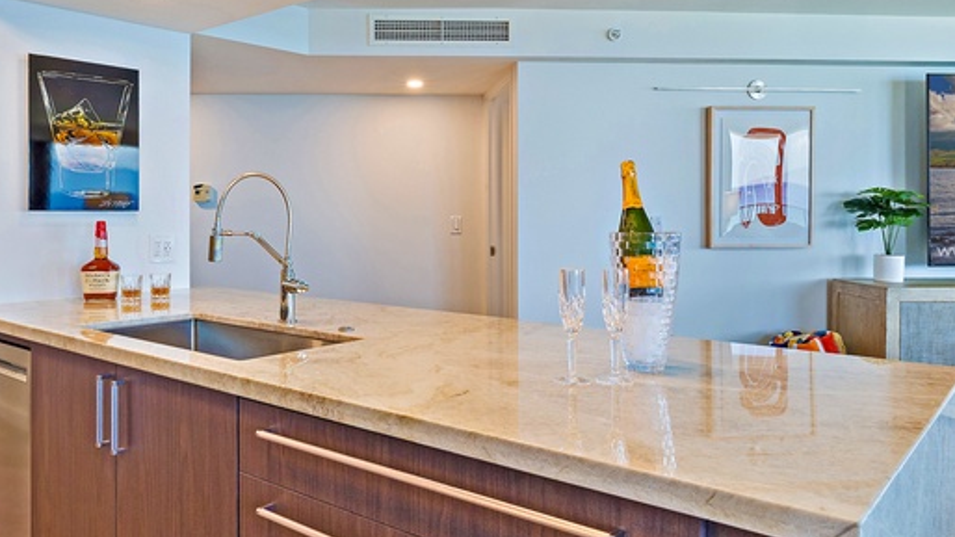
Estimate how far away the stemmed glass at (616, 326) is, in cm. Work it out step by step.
Edge pixels: (615, 268), (614, 385)
Real size ~ 21.9 cm
Size in the image = sqrt((615 - 614)**2 + (385 - 268)**2) = 117 px
Focal length ~ 790 px
Distance = focal length * real size / size in the image = 790 * 21.9 / 117 = 147.9 cm
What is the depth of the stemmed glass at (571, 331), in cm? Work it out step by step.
Edge pixels: (571, 268), (574, 385)
Real size ~ 22.0 cm
Size in the image = sqrt((574 - 571)**2 + (385 - 268)**2) = 117 px
Distance = focal length * real size / size in the image = 790 * 22.0 / 117 = 148.5 cm
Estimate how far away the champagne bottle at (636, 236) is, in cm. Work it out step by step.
Edge pixels: (627, 159), (643, 296)
Real size ~ 26.3 cm
Size in the image = sqrt((643 - 627)**2 + (296 - 159)**2) = 138 px
Distance = focal length * real size / size in the image = 790 * 26.3 / 138 = 150.6 cm
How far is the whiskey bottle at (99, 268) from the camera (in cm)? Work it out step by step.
Edge pixels: (103, 220), (95, 304)
Real size ~ 31.2 cm
Size in the image = sqrt((103 - 95)**2 + (304 - 220)**2) = 84 px
Distance = focal length * real size / size in the image = 790 * 31.2 / 84 = 293.4 cm
